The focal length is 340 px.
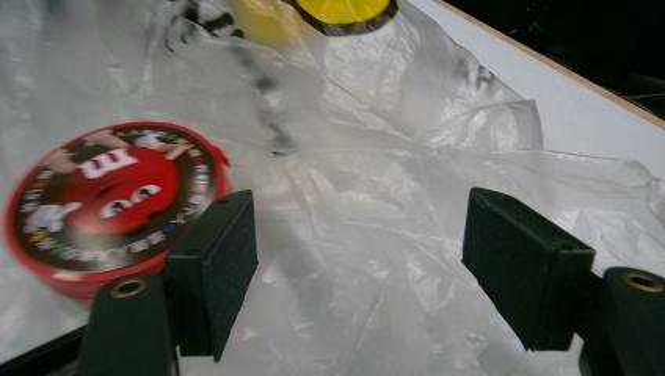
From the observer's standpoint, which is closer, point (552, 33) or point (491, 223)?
point (491, 223)

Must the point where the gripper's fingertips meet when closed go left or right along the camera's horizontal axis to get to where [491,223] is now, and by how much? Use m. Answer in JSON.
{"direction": "right", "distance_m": 0.032}

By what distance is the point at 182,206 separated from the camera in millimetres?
106

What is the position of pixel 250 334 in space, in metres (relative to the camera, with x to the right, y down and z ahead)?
(-0.038, 0.068, 0.156)

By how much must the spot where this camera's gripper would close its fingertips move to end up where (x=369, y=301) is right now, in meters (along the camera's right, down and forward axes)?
(0.010, 0.050, 0.058)

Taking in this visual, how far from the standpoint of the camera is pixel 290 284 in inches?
6.77

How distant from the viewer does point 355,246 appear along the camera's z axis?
188mm

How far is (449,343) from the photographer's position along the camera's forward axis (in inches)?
6.32

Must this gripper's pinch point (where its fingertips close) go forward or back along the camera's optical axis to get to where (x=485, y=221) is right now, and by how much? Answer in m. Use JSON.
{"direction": "back", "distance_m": 0.022}

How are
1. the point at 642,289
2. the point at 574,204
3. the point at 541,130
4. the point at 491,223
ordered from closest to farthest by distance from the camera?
the point at 642,289
the point at 491,223
the point at 574,204
the point at 541,130

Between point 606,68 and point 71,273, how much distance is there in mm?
1850

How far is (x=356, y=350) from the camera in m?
0.16

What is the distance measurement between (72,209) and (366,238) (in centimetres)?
13.4

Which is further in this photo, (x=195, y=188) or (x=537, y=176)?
(x=537, y=176)

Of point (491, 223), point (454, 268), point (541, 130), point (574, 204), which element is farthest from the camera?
point (541, 130)

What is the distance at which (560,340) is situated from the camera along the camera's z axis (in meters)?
0.07

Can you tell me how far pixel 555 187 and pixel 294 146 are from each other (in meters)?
0.18

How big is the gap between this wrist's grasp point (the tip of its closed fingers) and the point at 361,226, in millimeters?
86

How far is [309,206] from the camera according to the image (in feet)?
0.66

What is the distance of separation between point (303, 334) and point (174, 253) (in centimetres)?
11.0

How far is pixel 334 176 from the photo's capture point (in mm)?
217

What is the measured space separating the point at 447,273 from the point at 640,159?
0.635 feet

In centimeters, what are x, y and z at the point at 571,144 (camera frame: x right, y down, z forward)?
(18.1, -3.2, 25.6)

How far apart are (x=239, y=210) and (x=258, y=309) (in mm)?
97

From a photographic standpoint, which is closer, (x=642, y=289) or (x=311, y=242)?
(x=642, y=289)

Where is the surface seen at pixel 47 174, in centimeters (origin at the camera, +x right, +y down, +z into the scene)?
(-9.2, -0.4, 10.9)

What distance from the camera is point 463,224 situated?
20.3cm
